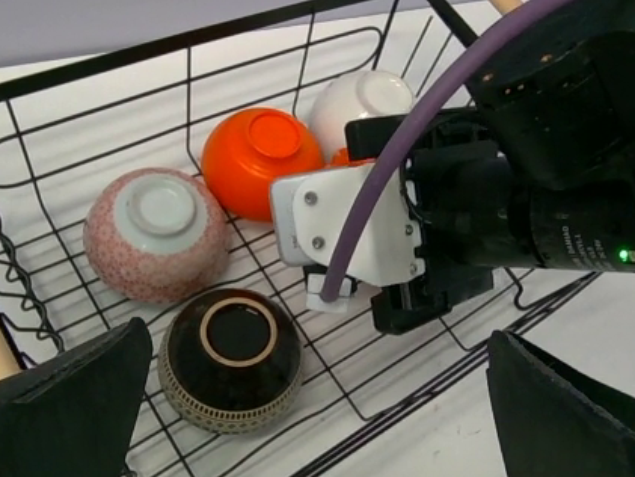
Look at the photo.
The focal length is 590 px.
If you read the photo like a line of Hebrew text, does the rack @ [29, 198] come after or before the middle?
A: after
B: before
A: after
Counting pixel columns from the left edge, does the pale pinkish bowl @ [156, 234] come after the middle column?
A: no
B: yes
A: no
